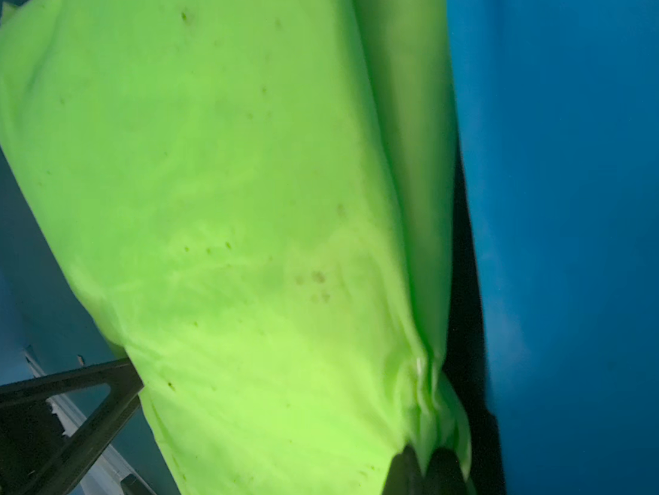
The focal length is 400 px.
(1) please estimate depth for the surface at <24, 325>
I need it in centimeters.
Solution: Approx. 48.6cm.
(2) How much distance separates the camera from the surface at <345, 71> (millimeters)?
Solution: Approx. 73mm.
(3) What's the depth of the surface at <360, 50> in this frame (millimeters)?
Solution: Approx. 72mm.
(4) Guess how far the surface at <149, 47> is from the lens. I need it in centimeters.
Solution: Approx. 10.5cm.
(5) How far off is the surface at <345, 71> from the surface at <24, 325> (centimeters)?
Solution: Approx. 53.1cm.
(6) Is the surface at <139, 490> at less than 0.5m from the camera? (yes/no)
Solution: Yes.
